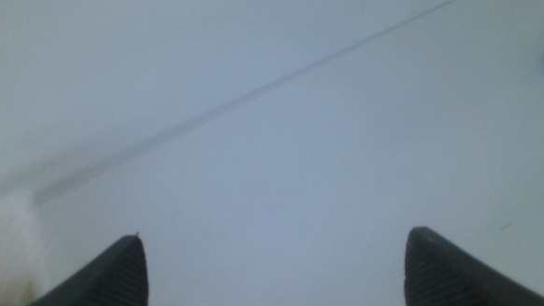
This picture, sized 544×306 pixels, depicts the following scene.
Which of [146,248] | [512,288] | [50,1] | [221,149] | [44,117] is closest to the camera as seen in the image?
[512,288]

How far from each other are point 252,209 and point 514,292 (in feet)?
1.554

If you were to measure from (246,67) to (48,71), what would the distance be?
25.3cm

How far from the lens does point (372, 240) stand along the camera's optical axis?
52.3cm

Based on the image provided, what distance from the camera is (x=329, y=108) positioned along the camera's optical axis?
0.632m

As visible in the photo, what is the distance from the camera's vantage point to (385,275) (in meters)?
0.498

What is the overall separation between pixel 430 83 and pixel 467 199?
0.195 meters

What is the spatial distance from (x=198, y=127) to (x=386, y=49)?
327 millimetres

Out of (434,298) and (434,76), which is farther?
(434,76)

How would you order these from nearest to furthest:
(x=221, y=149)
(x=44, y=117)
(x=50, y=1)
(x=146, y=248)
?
(x=50, y=1) < (x=44, y=117) < (x=146, y=248) < (x=221, y=149)

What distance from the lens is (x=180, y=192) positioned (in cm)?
56.7

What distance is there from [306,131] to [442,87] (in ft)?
0.716

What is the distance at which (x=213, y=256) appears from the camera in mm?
520

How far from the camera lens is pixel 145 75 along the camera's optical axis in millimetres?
509

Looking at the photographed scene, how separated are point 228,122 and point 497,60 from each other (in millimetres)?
422

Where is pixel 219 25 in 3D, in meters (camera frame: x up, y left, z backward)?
(0.152, 0.062, -0.508)

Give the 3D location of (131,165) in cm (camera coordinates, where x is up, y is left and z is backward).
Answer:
(-1.8, 19.7, -59.3)

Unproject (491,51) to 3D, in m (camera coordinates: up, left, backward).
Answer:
(0.158, -0.341, -0.672)

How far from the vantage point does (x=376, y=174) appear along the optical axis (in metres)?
0.573

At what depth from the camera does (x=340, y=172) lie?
1.883ft

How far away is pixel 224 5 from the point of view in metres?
0.485

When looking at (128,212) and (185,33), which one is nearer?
(185,33)

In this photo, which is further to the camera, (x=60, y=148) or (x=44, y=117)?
(x=60, y=148)
